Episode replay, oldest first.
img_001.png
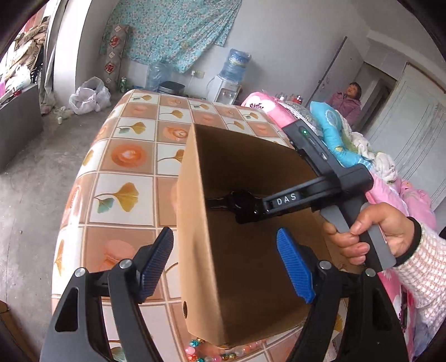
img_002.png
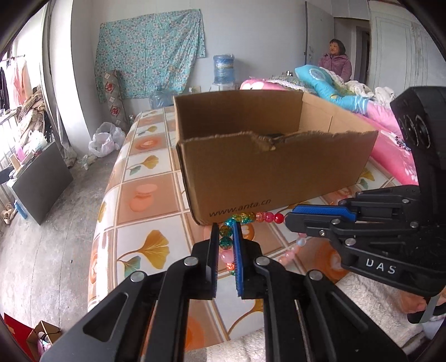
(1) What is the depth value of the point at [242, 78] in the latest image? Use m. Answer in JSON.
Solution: {"estimate_m": 1.904}
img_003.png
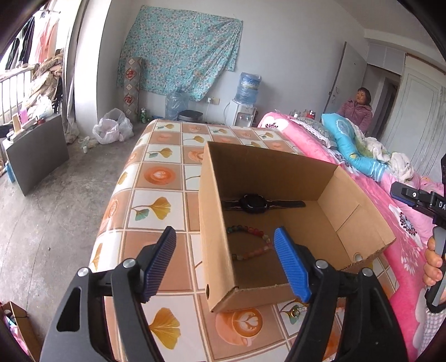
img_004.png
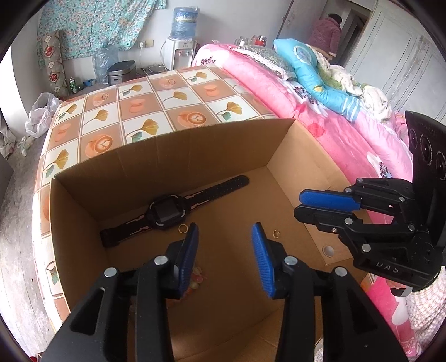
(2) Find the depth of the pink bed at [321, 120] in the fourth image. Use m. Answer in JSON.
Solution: {"estimate_m": 0.393}
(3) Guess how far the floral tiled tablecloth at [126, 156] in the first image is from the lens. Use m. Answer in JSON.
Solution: {"estimate_m": 0.261}
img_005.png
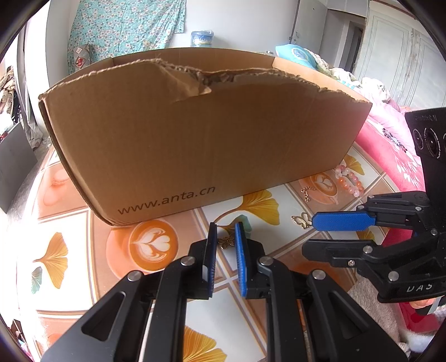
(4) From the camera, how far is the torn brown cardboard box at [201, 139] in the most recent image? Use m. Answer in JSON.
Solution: {"estimate_m": 0.090}
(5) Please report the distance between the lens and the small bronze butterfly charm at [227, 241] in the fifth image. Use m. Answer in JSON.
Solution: {"estimate_m": 0.124}
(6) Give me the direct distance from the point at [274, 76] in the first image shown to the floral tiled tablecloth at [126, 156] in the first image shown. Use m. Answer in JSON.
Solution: {"estimate_m": 2.249}
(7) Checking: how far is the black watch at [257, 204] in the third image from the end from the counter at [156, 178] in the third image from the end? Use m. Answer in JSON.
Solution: {"estimate_m": 0.203}
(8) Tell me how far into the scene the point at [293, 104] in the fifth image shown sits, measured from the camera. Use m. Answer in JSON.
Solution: {"estimate_m": 0.093}
